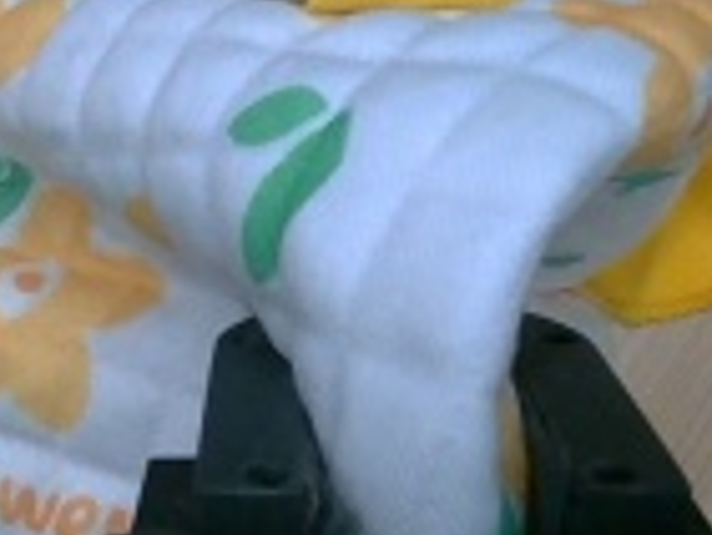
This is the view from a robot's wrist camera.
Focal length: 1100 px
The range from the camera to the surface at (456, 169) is 8.2 cm.
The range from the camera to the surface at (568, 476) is 7.9 cm.
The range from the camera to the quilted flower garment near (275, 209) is 8.7 cm.
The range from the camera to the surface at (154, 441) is 12.0 cm.
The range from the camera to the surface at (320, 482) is 8.5 cm.
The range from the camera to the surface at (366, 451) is 8.2 cm.
